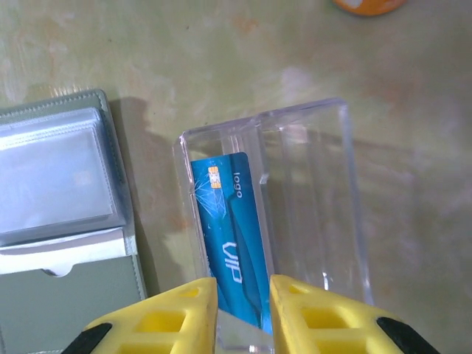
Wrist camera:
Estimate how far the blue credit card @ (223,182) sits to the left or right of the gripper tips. Approximately 9 millimetres left.
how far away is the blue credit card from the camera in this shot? Around 137 millimetres.
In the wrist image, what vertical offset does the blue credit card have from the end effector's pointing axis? Go 12 millimetres up.
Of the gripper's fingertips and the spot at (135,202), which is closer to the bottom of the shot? The gripper's fingertips are closer to the bottom edge than the spot at (135,202).
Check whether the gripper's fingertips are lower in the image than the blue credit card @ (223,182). Yes.
